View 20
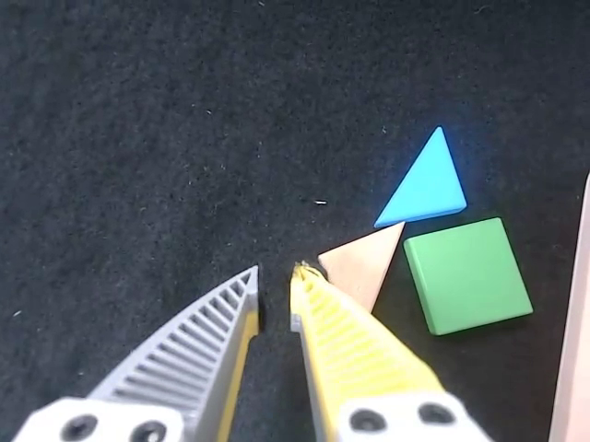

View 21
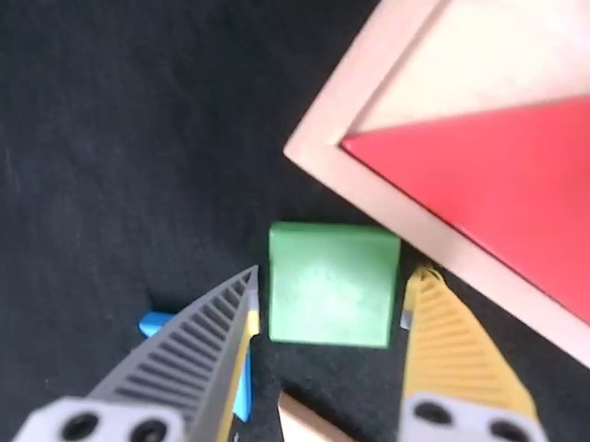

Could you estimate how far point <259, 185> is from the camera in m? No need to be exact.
0.11
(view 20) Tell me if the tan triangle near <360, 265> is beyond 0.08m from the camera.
yes
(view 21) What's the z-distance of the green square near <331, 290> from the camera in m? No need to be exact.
0.11
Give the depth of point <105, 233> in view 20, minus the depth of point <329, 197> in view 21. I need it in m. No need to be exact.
0.05
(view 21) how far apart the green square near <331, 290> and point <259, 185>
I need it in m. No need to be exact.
0.03
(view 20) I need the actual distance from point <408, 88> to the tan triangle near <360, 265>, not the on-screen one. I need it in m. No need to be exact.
0.08
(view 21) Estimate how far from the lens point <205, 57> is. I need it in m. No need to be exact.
0.10
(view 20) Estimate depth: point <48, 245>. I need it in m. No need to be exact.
0.16
